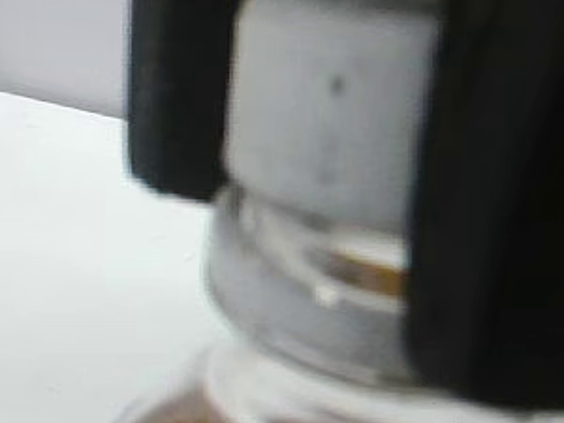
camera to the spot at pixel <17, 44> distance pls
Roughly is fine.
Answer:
72 cm.
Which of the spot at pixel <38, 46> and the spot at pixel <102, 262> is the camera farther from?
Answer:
The spot at pixel <38, 46>.
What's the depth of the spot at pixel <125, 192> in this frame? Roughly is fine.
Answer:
57 cm.
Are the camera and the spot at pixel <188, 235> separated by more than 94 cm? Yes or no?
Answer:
No.
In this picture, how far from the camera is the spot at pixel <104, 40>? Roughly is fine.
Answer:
70 cm.
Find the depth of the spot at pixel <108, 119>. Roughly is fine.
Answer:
69 cm.
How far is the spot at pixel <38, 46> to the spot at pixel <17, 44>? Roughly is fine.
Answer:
2 cm.
